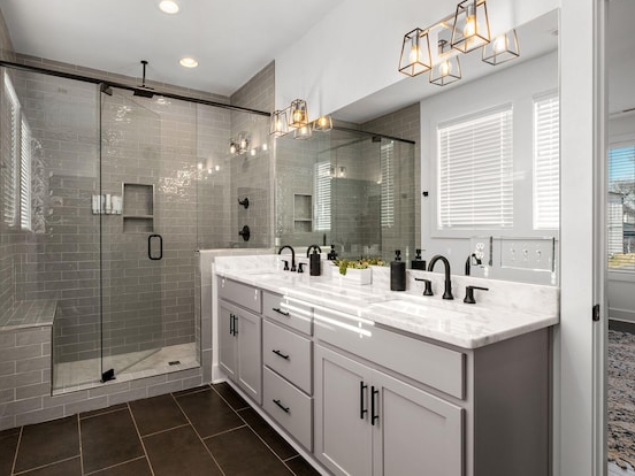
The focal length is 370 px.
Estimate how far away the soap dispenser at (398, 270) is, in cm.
207.2
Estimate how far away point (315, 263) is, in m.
2.801
